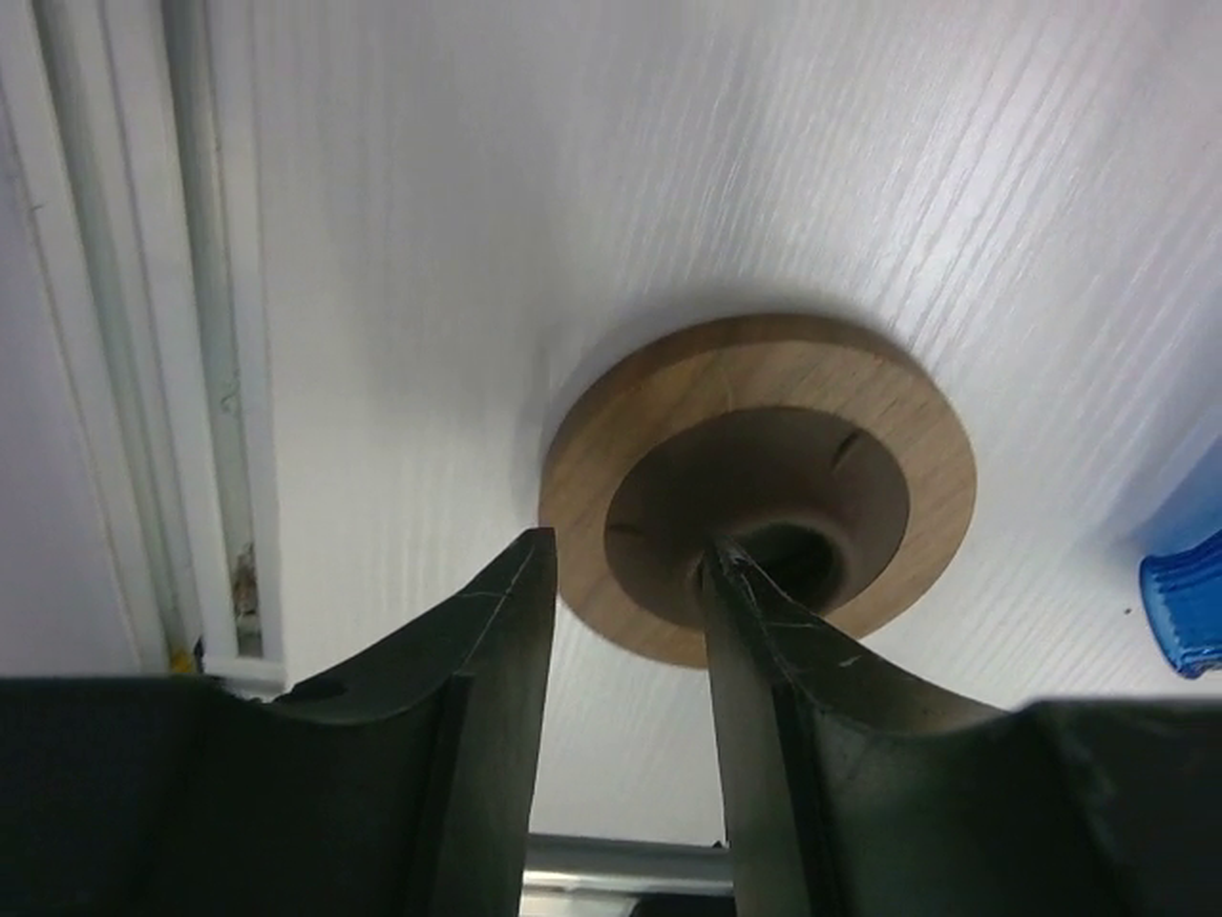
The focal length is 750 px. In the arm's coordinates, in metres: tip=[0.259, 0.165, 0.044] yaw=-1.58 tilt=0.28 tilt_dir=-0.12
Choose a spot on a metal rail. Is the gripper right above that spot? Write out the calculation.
Metal rail: pixel (212, 342)
Spot straight below the gripper: (623, 507)
Error right in the picture ≈ -0.092 m
Error up in the picture ≈ 0.029 m
Picture right, in the arm's axes = (cos(yaw), sin(yaw)) = (cos(-1.58), sin(-1.58)) = (-0.009, -1.000)
Picture up, in the arm's axes = (-sin(yaw), cos(yaw)) = (1.000, -0.009)
Move = error right · picture right + error up · picture up = -0.092 · (-0.009, -1.000) + 0.029 · (1.000, -0.009) = (0.030, 0.092) m
Goal = tip + move = (0.259, 0.165) + (0.030, 0.092) = (0.289, 0.257) m
Distance to move = √(0.030² + 0.092²) = 0.097 m
Lined up (within 0.02 m)? 0.097 ≥ 0.02, so no
